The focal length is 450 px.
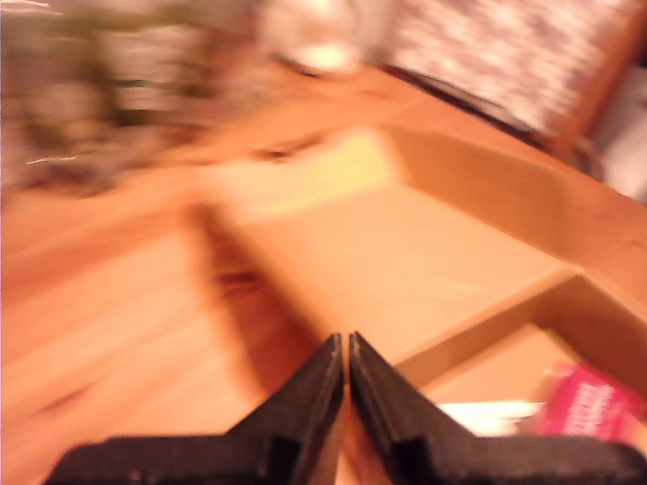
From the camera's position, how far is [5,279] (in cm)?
40.0

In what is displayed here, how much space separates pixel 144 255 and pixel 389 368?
380mm

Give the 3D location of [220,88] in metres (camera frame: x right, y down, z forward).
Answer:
(-0.129, -0.194, 0.561)

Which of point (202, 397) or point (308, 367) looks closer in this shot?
point (308, 367)

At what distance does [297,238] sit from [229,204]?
0.077 meters

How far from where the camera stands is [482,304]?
32.4 centimetres

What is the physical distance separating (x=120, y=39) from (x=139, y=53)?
21 millimetres

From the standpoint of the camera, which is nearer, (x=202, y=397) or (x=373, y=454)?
(x=373, y=454)

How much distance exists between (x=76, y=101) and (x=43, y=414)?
29.1 cm

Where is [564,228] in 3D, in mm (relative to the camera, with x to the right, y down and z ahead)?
(191, -14, 368)

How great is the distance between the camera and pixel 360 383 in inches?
3.81

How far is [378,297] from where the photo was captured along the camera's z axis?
0.343 metres

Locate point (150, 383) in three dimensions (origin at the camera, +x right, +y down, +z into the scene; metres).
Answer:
(-0.132, 0.102, 0.342)

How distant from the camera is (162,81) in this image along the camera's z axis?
0.493 m

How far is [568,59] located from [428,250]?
46.2cm

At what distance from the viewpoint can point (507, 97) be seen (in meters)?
0.733

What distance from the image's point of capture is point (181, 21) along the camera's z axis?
466mm

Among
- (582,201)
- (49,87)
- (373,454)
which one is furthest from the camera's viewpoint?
(582,201)

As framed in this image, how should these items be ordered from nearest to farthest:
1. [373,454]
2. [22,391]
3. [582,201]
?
[373,454]
[22,391]
[582,201]

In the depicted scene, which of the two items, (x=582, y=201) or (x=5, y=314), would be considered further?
(x=582, y=201)

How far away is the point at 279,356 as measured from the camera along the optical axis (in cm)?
36.7

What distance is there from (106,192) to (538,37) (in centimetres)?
62.8

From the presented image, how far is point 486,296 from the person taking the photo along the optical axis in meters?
0.333
